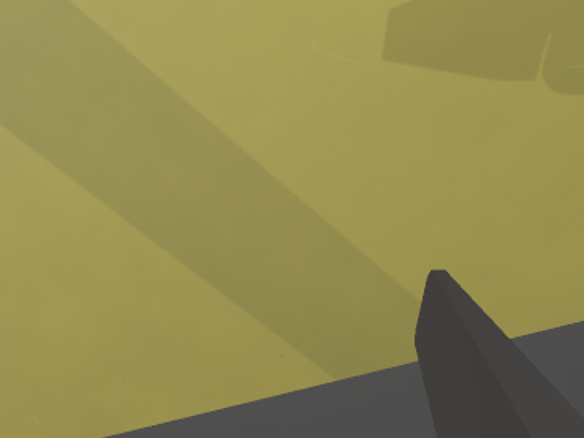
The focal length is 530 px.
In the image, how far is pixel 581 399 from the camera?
1.288 meters

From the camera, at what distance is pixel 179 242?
239mm

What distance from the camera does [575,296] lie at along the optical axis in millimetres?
269

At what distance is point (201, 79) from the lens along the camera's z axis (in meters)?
0.196

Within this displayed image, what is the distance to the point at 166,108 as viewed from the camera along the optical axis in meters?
0.202

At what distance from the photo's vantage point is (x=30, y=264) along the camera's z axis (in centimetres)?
24.1

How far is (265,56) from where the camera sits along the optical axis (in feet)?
0.632

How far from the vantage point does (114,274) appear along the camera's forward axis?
247 mm

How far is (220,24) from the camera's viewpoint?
0.606 ft
